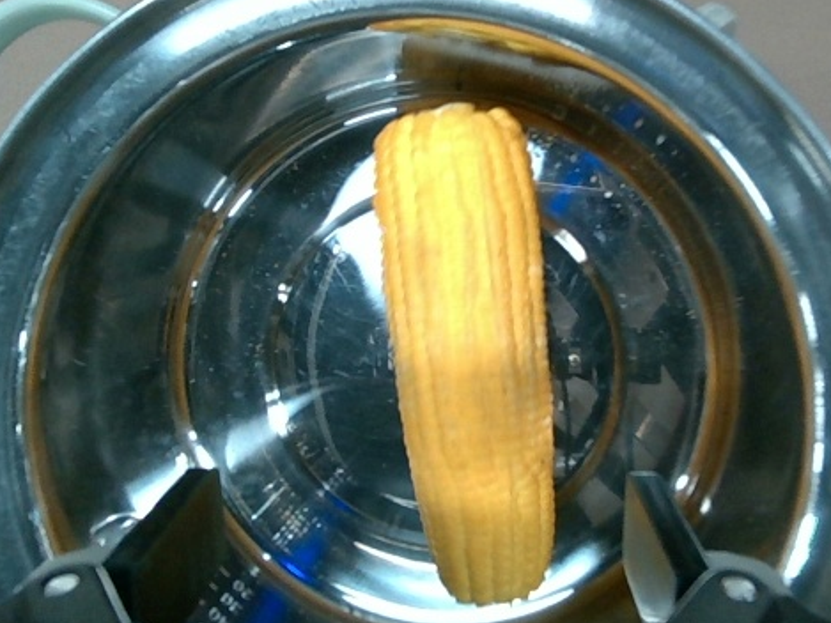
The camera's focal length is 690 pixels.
What's the range from the camera to the pot, in m?
Looks like 0.160 meters.
Give the depth of the corn relative to the camera. I need it in m.
It's about 0.182 meters away.
check: width of the corn < 0.09 meters? Return a boolean.
True
How long would the corn be if I held it up to a ruler, in m?
around 0.147 meters
